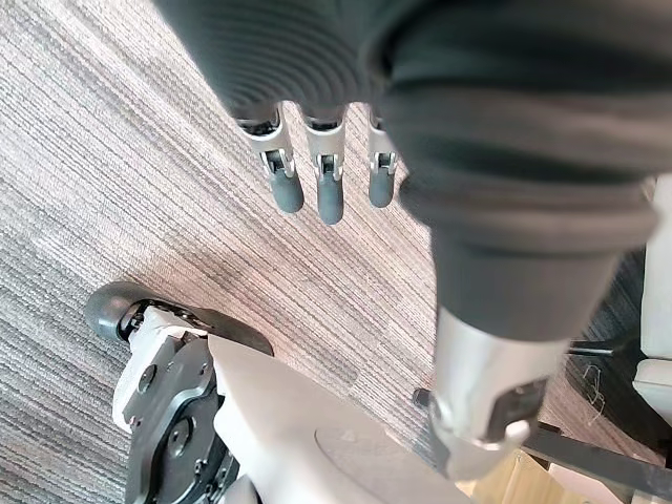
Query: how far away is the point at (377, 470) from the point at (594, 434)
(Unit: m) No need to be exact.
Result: 0.86 m
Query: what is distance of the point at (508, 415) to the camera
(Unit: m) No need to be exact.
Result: 0.06 m
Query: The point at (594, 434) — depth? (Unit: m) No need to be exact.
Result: 0.68 m
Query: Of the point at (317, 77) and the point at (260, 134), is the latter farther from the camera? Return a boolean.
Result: True
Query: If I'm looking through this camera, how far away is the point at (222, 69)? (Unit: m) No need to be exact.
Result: 0.07 m
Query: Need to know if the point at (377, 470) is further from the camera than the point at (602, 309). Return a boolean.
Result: False
